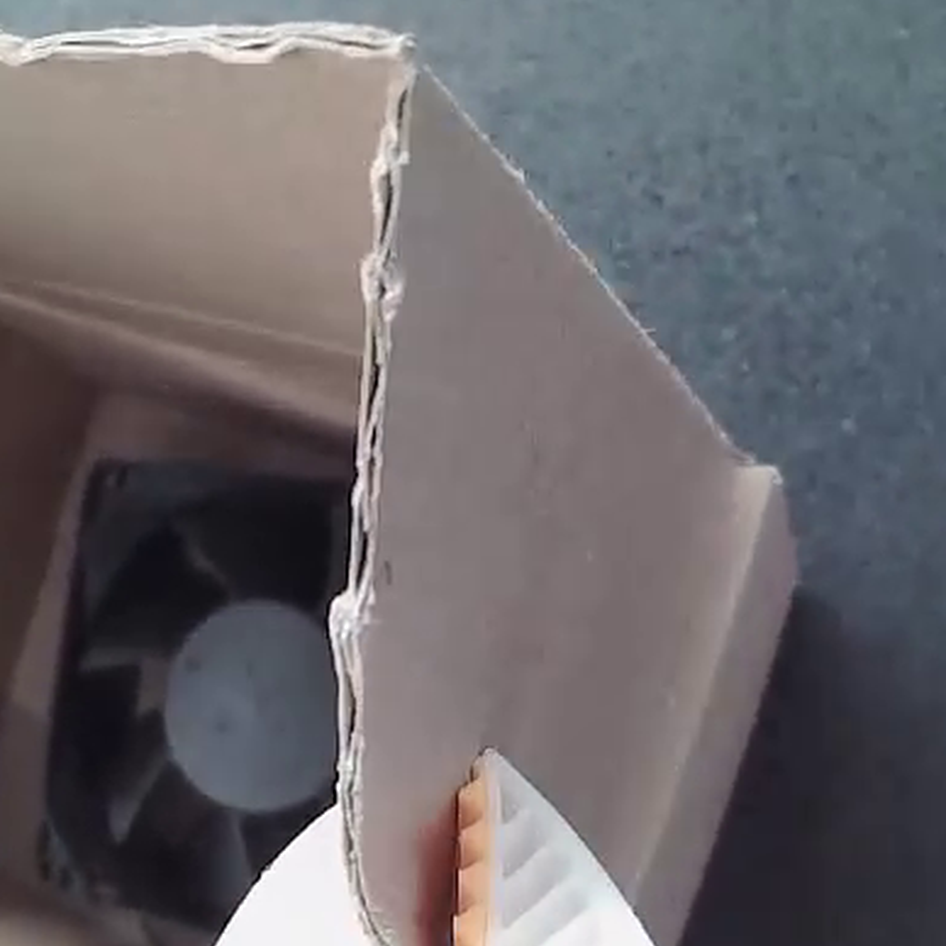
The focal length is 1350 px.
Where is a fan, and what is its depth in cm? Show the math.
Pixel: (193, 730)
Edges: (174, 920), (224, 471)
Size in the image = √((224 − 174)² + (920 − 471)²) = 452 px
Real size ≈ 9.3 cm
Distance = focal length × real size ÷ size in the image = 1350 × 9.3 ÷ 452 = 27.8 cm
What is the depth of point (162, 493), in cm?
27.4
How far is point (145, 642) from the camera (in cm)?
27.3
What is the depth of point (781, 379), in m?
0.267
